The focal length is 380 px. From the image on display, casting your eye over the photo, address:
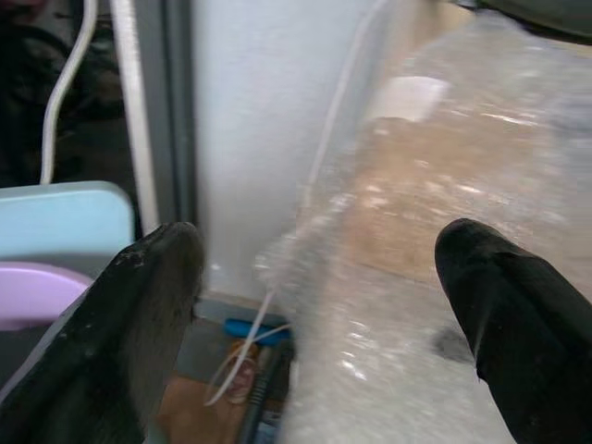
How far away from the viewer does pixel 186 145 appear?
71.6 centimetres

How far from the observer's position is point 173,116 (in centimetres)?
68.9

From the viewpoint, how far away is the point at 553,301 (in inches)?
2.51

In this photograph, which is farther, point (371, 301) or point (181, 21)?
point (181, 21)

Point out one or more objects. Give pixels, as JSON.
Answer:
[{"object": "white wall", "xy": [259, 120]}]

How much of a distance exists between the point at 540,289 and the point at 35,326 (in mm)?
425

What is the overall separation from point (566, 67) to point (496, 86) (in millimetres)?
39

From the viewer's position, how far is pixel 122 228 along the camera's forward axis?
40.7 centimetres

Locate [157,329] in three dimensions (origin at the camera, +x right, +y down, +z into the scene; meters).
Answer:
(-0.028, 0.021, 0.072)

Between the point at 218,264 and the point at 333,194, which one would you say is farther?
the point at 218,264

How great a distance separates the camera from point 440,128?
161 millimetres

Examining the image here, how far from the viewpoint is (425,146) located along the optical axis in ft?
0.517

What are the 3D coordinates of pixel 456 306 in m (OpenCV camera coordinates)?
(0.038, 0.021, 0.092)

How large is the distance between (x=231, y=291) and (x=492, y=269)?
2.725 feet

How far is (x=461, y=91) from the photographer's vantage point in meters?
0.172

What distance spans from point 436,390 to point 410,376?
0.013 meters

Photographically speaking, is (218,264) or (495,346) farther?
(218,264)

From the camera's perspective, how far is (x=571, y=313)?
0.061 m
